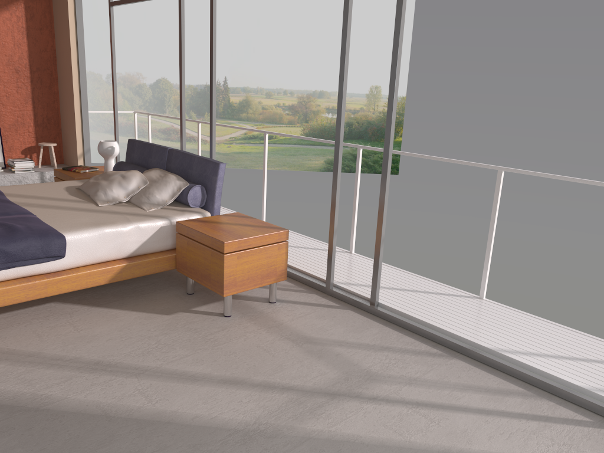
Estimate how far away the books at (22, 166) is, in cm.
708.0
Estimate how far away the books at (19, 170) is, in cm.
709.7
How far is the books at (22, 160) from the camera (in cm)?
706.8
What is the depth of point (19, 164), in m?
7.053
